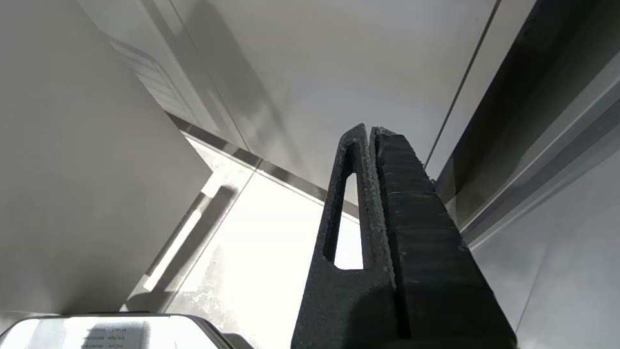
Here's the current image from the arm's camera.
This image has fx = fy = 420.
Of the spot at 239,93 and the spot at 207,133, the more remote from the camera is the spot at 207,133.
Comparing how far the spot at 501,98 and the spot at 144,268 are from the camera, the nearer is the spot at 501,98.
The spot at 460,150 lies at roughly 17.2 inches from the camera.
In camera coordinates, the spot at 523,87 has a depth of 12.6 inches.
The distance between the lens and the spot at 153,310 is 32.5 inches.
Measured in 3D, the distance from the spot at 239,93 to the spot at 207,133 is 14.8 inches.
